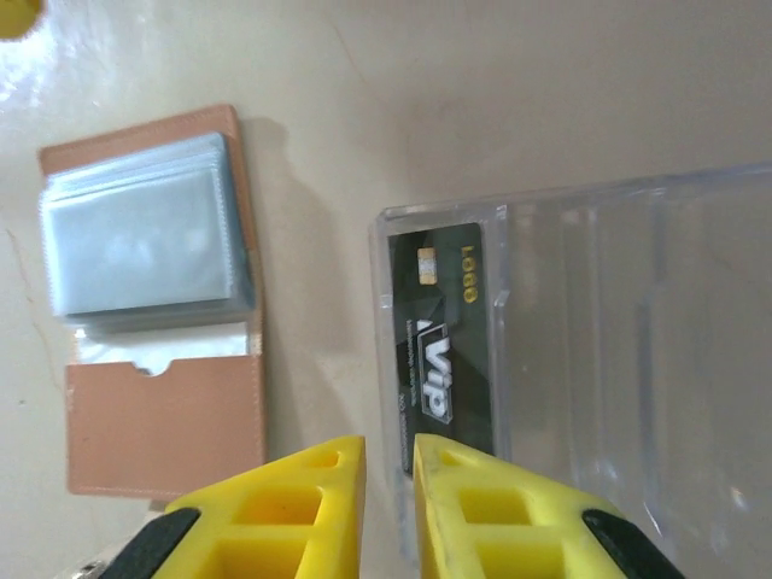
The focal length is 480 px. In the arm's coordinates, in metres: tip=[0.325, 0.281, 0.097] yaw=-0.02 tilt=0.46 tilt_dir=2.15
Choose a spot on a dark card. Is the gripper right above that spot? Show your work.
Dark card: pixel (440, 350)
Going straight down, the gripper lands at: (435, 386)
Error right in the image ≈ 0.002 m
Error up in the image ≈ 0.011 m
Image right, in the arm's axes = (cos(yaw), sin(yaw)) = (cos(-0.02), sin(-0.02)) = (1.000, -0.020)
Image up, in the arm's axes = (-sin(yaw), cos(yaw)) = (0.020, 1.000)
Move = error right · image right + error up · image up = 0.002 · (1.000, -0.020) + 0.011 · (0.020, 1.000) = (0.002, 0.011) m
Target = tip + move = (0.325, 0.281) + (0.002, 0.011) = (0.327, 0.292) m
Length of the move = √(0.002² + 0.011²) = 0.011 m
Lined up (within 0.02 m)? 0.011 < 0.02, so yes
